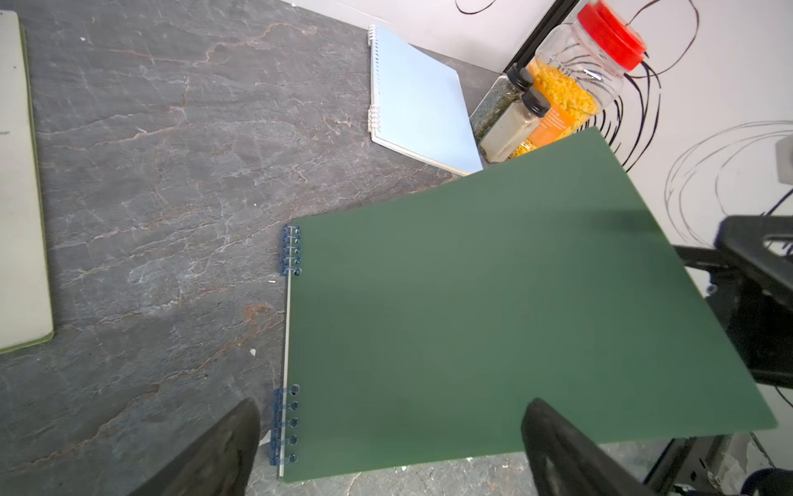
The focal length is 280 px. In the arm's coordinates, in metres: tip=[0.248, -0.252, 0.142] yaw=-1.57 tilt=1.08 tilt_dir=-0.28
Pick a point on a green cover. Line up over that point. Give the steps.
Green cover: at (491, 292)
Where the gripper would land: (311, 418)
Gap right in the picture: about 0.089 m
Gap up in the picture: about 0.068 m
Picture right, in the arm's axes = (cos(yaw), sin(yaw)) = (cos(-1.57), sin(-1.57)) = (0.001, -1.000)
Picture up, in the arm's axes = (-sin(yaw), cos(yaw)) = (1.000, 0.001)
Move = gap right * picture right + gap up * picture up = 0.089 * (0.001, -1.000) + 0.068 * (1.000, 0.001) = (0.068, -0.089) m
Goal = tip + move = (0.248, -0.252) + (0.068, -0.089) = (0.316, -0.341) m
Distance to move = sqrt(0.068^2 + (-0.089)^2) = 0.112 m
Lined up before moving (within 0.02 m)? 0.112 >= 0.02, so no
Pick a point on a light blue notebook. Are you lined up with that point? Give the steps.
Light blue notebook: at (419, 125)
Where the gripper would land: (311, 418)
Gap right in the picture: about 0.108 m
Gap up in the picture: about 0.359 m
Picture right, in the arm's axes = (cos(yaw), sin(yaw)) = (cos(-1.57), sin(-1.57)) = (0.001, -1.000)
Picture up, in the arm's axes = (-sin(yaw), cos(yaw)) = (1.000, 0.001)
Move = gap right * picture right + gap up * picture up = 0.108 * (0.001, -1.000) + 0.359 * (1.000, 0.001) = (0.359, -0.108) m
Goal = tip + move = (0.248, -0.252) + (0.359, -0.108) = (0.607, -0.360) m
Distance to move = sqrt(0.359^2 + (-0.108)^2) = 0.375 m
Lined up (within 0.02 m)? 0.375 >= 0.02, so no
